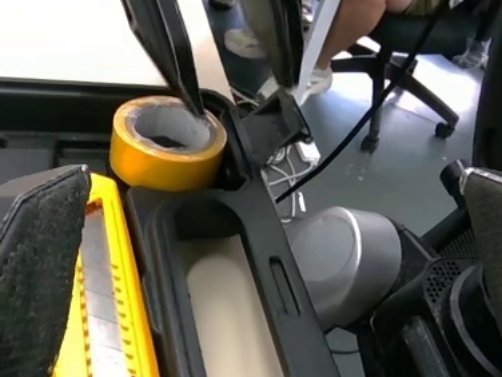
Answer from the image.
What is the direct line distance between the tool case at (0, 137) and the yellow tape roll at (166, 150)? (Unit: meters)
approx. 0.076 meters
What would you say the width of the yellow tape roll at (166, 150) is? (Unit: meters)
approx. 0.045 meters
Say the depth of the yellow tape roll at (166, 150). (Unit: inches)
approx. 8.4 inches
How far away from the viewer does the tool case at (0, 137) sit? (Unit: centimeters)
approx. 22.8 centimeters
